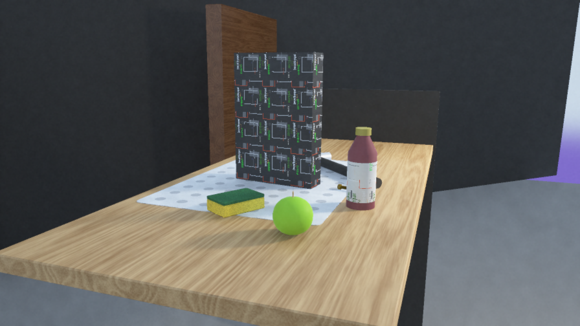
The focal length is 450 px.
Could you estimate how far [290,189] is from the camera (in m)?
1.01

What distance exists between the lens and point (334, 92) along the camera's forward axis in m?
1.70

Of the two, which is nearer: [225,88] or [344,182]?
[344,182]

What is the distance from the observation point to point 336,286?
56.4cm

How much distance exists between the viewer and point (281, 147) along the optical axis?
3.371 feet

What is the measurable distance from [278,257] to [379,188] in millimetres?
445

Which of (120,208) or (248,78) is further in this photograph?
(248,78)

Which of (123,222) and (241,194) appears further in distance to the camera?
(241,194)

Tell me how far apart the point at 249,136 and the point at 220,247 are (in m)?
0.42

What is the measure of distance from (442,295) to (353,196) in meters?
1.84

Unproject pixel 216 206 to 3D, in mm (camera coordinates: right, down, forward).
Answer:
(-135, 80, 828)

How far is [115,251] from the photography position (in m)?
0.67

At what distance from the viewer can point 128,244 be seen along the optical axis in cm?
69.5

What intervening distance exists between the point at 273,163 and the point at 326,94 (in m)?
0.74

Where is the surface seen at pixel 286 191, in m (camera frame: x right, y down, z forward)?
(-0.008, 0.062, 0.996)

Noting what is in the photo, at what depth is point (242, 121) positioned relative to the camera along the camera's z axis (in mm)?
1065

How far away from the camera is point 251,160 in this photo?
1.07m
